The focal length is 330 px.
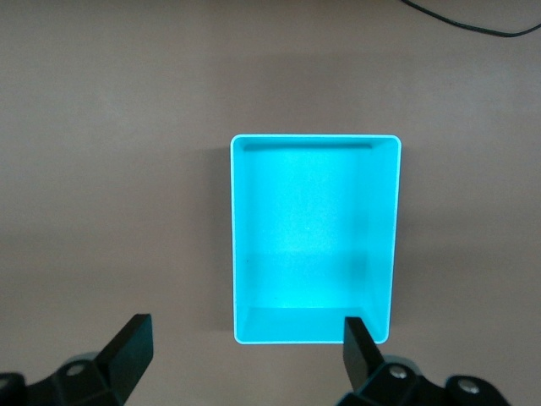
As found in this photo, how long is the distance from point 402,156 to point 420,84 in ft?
0.397

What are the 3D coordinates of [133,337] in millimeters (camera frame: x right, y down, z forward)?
(-55, 53, 129)

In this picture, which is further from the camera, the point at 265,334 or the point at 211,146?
the point at 211,146

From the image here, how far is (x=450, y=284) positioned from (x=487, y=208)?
15.0cm

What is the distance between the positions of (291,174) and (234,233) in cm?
15.0

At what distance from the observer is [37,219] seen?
576 millimetres

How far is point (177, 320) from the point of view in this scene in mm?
605

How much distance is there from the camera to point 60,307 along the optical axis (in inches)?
23.66

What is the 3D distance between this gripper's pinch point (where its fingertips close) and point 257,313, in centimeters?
43.4

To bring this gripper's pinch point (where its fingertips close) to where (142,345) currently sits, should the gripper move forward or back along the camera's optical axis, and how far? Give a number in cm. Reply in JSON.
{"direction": "back", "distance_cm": 2.5}

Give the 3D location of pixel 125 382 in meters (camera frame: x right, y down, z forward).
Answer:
(-0.055, 0.067, 0.122)

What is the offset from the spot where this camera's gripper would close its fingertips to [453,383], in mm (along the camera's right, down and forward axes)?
(66, -6, -66)

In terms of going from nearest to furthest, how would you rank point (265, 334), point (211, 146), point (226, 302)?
point (265, 334) < point (211, 146) < point (226, 302)

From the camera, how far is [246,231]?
571mm

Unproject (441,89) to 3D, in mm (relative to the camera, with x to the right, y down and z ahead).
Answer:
(283, -192, 543)

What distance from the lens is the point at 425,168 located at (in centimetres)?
56.2

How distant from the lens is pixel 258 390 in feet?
2.050

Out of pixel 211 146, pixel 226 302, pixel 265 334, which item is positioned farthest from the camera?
pixel 226 302

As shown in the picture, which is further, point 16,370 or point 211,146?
point 16,370

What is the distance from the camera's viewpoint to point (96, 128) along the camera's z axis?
0.553 metres

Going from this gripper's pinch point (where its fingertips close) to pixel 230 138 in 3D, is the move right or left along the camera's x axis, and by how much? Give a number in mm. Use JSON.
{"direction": "left", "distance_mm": 61}

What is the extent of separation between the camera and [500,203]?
22.49 inches

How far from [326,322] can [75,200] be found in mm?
484

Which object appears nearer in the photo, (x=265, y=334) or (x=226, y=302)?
(x=265, y=334)

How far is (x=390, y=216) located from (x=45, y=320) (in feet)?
2.113

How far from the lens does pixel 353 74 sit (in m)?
0.539

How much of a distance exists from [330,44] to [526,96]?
0.342 meters
